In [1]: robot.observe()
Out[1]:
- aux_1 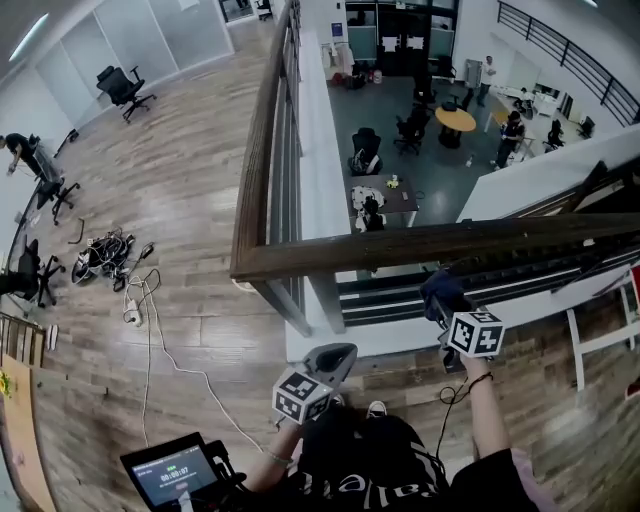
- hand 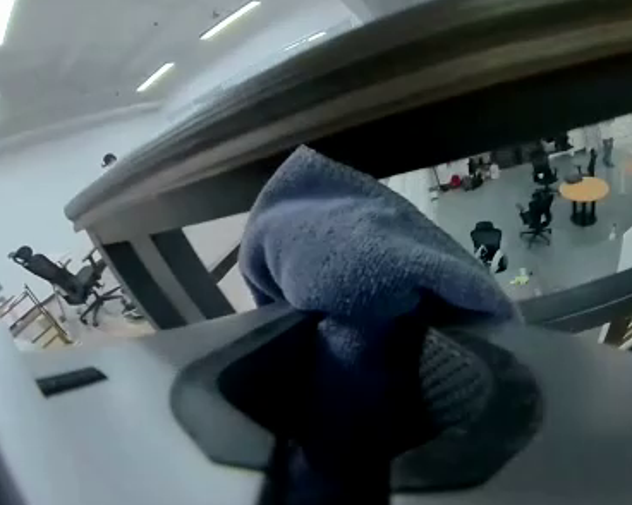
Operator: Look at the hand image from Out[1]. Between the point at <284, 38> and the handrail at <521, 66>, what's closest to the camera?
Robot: The handrail at <521, 66>
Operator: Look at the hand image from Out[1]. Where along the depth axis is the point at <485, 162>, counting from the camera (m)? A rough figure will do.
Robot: 6.9 m
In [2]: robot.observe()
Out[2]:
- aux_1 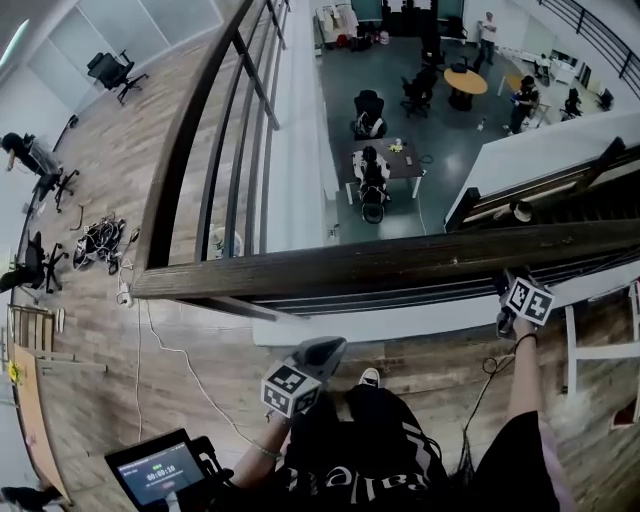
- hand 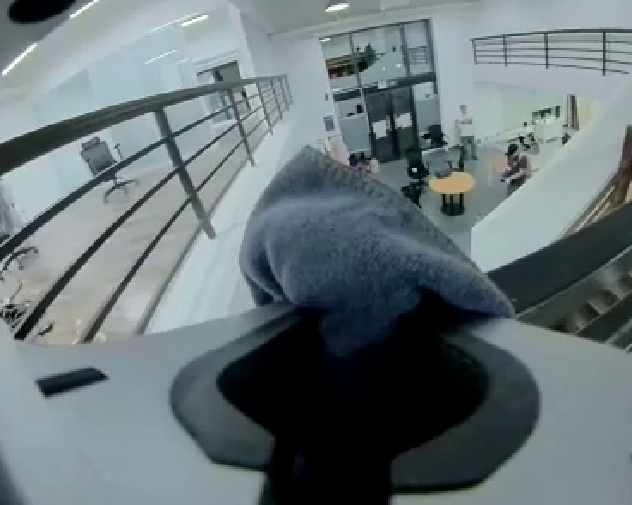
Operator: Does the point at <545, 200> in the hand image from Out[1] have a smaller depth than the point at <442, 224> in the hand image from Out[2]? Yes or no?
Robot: Yes
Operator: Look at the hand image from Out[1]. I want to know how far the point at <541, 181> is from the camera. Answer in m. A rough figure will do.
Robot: 4.8 m
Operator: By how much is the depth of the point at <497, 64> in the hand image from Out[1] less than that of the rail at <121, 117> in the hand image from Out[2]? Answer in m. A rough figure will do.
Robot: 0.8 m
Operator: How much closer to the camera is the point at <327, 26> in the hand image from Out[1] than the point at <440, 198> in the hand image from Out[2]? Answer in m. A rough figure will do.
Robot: 2.3 m
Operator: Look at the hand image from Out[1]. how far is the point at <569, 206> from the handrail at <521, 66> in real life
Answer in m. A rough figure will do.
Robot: 7.0 m
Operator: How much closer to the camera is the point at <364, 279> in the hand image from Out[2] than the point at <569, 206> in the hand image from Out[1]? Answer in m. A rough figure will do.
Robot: 4.2 m
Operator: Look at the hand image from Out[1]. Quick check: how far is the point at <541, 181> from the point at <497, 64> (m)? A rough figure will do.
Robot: 7.3 m
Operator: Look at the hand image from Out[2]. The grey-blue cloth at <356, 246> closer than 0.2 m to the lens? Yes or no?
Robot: Yes
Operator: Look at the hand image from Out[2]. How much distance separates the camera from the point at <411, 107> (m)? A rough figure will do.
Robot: 7.3 m
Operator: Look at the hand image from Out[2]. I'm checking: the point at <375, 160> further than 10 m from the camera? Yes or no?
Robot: No
